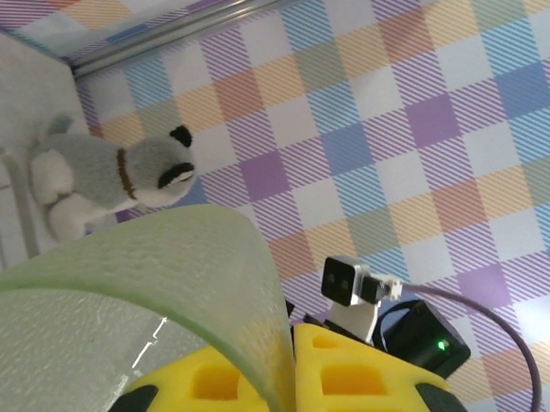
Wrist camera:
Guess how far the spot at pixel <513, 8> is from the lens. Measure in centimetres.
68.6

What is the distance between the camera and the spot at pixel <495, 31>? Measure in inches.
27.3

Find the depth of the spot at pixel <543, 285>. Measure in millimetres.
713

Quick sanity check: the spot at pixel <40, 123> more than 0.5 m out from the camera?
yes

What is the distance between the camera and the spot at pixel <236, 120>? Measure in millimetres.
770

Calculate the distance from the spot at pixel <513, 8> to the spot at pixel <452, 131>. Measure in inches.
10.0

